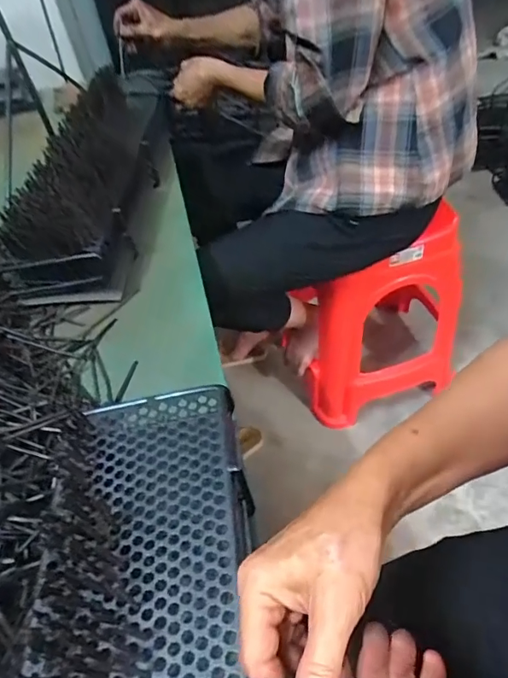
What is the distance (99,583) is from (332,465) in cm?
84.7

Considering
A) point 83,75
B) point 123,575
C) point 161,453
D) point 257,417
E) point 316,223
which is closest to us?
point 123,575

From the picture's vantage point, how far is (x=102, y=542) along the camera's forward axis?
0.34m

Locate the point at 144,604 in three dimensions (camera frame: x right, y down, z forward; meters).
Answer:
(-0.071, 0.175, 0.305)

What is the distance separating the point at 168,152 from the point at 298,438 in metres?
0.69

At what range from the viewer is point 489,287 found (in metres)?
1.65

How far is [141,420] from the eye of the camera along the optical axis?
1.366 ft

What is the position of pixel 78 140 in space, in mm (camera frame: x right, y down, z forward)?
(-262, -296, 776)

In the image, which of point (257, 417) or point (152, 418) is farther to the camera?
point (257, 417)

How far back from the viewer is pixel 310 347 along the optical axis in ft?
3.76

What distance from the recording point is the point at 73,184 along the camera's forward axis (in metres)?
0.69

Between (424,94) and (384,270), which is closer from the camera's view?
(424,94)

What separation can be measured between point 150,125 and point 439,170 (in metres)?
0.48

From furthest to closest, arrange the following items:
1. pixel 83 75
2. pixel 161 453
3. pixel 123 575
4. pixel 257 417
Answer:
pixel 83 75, pixel 257 417, pixel 161 453, pixel 123 575

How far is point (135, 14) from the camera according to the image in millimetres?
961

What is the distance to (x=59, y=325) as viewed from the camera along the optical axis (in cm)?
65.6

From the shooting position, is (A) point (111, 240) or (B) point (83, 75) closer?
(A) point (111, 240)

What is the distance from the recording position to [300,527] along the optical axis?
0.835ft

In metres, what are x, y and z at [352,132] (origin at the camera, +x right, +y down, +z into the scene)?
(0.154, -0.314, 0.761)

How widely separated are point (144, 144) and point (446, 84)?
0.48 meters

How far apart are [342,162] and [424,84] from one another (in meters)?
0.16

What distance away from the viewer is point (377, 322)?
144.9 centimetres

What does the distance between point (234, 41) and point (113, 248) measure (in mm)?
603
